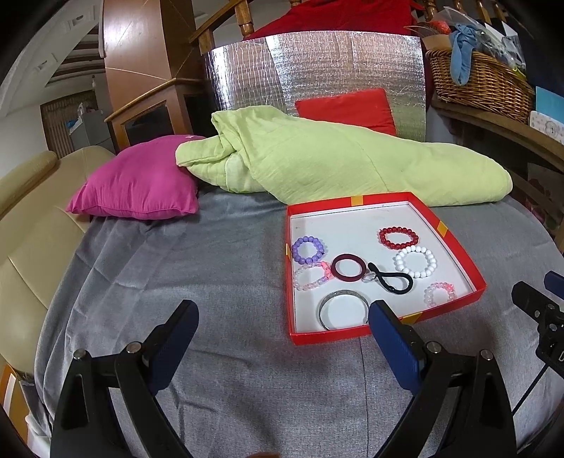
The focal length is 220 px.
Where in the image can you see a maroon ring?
(347, 268)

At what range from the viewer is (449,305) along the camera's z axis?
7.50 inches

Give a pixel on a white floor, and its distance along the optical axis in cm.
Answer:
(449, 269), 24.8 cm

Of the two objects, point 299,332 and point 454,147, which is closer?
point 299,332

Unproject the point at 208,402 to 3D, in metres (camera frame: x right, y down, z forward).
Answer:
(-0.079, 0.174, 0.176)

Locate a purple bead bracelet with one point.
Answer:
(307,249)

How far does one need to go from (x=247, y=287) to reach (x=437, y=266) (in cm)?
28.5

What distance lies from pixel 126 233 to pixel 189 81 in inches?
27.91

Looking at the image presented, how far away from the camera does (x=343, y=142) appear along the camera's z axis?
0.39 m

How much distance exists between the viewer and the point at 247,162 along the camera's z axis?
41.0 cm

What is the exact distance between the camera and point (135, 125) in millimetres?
715

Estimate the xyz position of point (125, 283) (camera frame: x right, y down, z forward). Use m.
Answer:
(-0.331, 0.088, 0.366)

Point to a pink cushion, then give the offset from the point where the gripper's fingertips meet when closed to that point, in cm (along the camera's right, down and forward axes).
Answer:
(138, 183), offset (-35.5, -17.8, 30.5)

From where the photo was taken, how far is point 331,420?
0.488 ft

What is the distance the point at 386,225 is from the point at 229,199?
356mm

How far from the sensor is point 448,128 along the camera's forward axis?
0.75 meters

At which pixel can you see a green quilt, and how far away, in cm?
(335, 162), 39.6 cm

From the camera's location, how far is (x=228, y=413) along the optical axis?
16.5 centimetres

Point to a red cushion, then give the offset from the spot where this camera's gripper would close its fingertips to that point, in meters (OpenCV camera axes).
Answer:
(347,107), offset (0.277, -0.600, 0.621)

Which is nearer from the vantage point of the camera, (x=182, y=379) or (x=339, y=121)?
(x=182, y=379)

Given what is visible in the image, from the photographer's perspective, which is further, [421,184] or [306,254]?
[421,184]

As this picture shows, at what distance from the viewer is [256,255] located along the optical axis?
1.181 ft

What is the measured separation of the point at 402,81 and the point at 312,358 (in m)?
1.08
